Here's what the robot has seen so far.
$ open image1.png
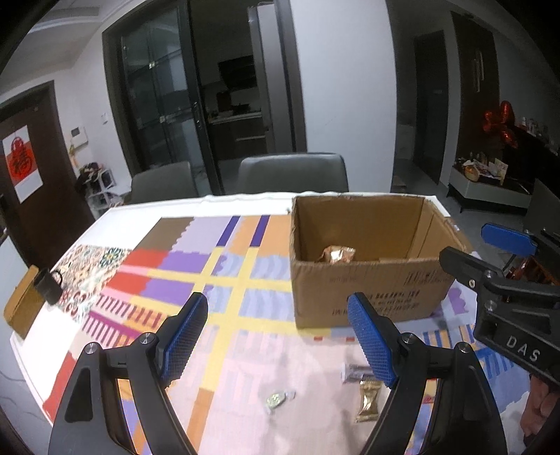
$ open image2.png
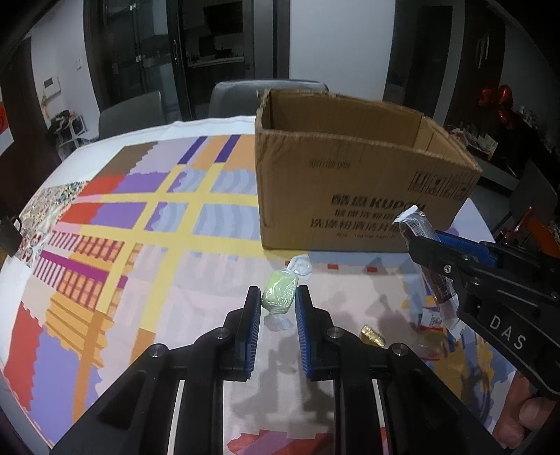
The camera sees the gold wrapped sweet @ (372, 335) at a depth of 18.6 centimetres.
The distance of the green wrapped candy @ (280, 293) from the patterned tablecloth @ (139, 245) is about 24.7 centimetres.
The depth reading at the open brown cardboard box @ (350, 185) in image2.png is 17.1 centimetres.
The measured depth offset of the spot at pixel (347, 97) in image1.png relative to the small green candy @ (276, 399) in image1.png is 80.8 centimetres.
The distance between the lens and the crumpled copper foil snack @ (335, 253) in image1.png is 34.9 centimetres.
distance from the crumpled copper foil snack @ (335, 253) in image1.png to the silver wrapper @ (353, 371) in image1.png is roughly 19.1 centimetres
